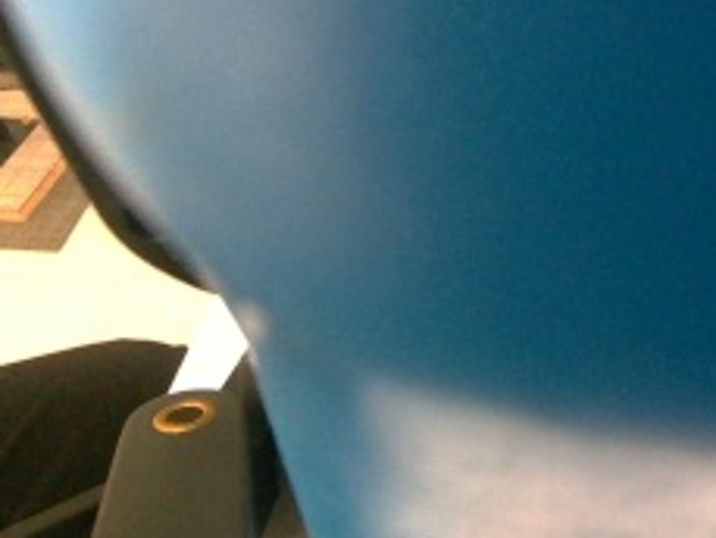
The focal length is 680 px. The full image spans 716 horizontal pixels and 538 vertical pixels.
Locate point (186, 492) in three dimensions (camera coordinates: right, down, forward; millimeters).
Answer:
(-17, 22, 71)

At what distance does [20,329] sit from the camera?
130.7 cm

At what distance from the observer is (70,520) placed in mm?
80

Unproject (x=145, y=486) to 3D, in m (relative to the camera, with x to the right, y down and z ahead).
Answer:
(-0.021, 0.022, 0.073)

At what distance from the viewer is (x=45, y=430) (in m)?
0.40

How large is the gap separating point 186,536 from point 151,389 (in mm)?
385

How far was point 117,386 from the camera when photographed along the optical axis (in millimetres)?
433

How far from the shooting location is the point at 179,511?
0.226 feet

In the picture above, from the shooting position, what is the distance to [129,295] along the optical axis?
1.34 meters

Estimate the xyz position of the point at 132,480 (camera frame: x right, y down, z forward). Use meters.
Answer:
(-0.022, 0.021, 0.074)

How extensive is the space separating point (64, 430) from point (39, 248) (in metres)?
1.14

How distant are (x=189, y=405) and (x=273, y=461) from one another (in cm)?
1.2

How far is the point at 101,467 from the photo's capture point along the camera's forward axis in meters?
0.40

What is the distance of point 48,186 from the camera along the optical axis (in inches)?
62.35

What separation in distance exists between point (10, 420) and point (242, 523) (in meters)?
0.39

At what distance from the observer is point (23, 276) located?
1397 millimetres
